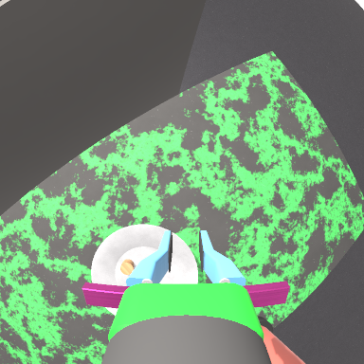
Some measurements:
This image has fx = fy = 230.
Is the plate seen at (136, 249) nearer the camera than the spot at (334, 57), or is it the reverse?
The plate seen at (136, 249)
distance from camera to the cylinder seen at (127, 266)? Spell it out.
Thirty-four centimetres
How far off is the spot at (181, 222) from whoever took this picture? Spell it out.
Thirty-nine centimetres
